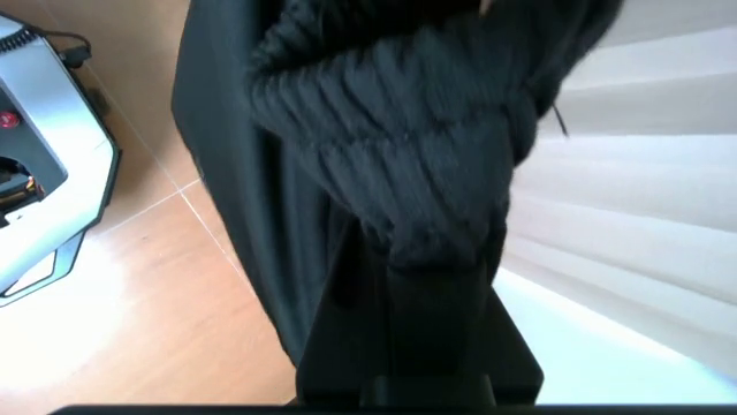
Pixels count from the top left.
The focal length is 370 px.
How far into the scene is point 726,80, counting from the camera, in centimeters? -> Around 52.4 centimeters.
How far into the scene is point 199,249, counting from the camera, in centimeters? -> Around 108.6 centimeters.
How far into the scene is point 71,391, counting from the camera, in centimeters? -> Around 101.6 centimeters.
